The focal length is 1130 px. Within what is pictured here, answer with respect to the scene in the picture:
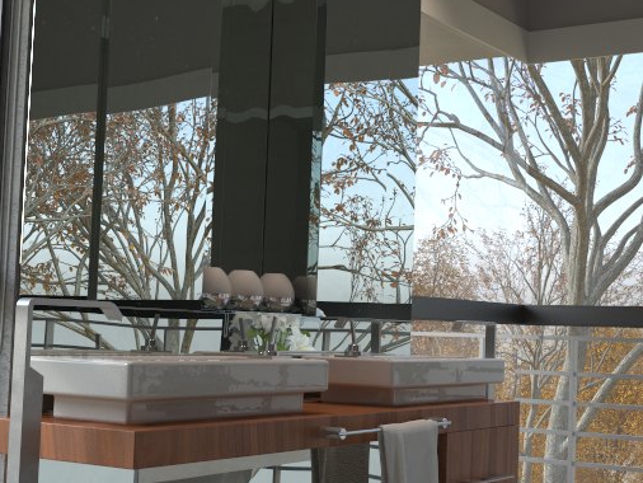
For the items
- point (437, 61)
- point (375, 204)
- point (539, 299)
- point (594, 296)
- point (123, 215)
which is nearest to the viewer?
point (123, 215)

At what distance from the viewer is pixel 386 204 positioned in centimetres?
414

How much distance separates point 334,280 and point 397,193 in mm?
524

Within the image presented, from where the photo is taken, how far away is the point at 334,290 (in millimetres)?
3836

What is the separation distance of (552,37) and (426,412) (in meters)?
2.27

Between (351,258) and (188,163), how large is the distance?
2.77 feet

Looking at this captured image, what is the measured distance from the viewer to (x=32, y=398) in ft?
8.22

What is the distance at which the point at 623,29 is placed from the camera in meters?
4.83

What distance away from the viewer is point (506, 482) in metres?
3.87

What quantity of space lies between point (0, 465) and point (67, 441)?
298mm

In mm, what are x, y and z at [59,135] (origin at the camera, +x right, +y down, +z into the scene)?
(-658, -267, 2936)

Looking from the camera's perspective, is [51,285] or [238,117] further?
[238,117]

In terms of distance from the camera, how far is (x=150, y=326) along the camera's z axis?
10.4 feet

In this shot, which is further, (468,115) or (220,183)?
(468,115)

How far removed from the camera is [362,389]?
3563 millimetres

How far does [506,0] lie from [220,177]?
188 cm

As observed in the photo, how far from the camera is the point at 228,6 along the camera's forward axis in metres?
3.79

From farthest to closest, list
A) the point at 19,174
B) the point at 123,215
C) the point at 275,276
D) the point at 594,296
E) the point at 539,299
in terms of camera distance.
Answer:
1. the point at 539,299
2. the point at 594,296
3. the point at 275,276
4. the point at 123,215
5. the point at 19,174

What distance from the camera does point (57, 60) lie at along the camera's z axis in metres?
2.94

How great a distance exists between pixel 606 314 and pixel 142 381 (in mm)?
2760

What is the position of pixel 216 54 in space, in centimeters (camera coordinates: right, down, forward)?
(-34, -61, 374)

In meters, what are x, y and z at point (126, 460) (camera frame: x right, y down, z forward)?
(-0.42, 0.48, 2.49)

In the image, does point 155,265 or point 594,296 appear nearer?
point 155,265
